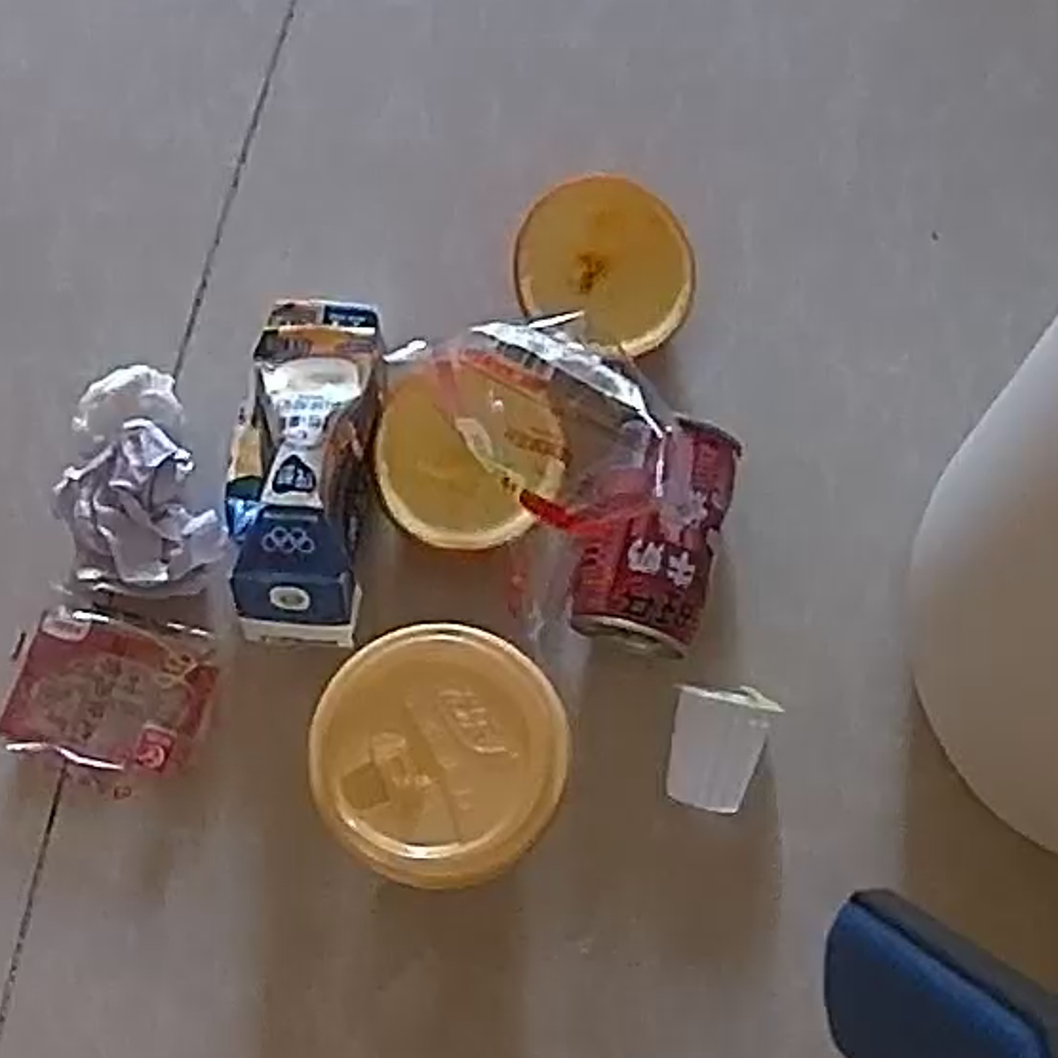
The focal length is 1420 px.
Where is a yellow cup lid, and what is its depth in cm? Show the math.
Position in the image: (438, 746)
Edge pixels: (438, 625), (438, 891)
Span in the image = 891 - 625 = 266 px
Real span ≈ 8.3 cm
Distance from the camera = focal length * real span / span in the image = 1420 * 8.3 / 266 = 44.3 cm
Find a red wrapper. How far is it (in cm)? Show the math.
Position in the image: (109, 706)
Edge pixels: (91, 773), (123, 614)
Span in the image = sqrt((123 - 91)^2 + (773 - 614)^2) = 162 px
Real span ≈ 6.6 cm
Distance from the camera = focal length * real span / span in the image = 1420 * 6.6 / 162 = 57.9 cm
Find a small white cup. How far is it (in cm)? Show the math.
Position in the image: (722, 746)
Edge pixels: (709, 813), (732, 692)
Span in the image = sqrt((732 - 709)^2 + (813 - 692)^2) = 123 px
Real span ≈ 4.8 cm
Distance from the camera = focal length * real span / span in the image = 1420 * 4.8 / 123 = 55.4 cm
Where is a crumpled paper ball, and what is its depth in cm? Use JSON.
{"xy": [130, 484], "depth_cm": 56.5}
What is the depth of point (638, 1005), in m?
0.53
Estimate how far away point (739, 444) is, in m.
0.54
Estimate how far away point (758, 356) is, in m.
0.58
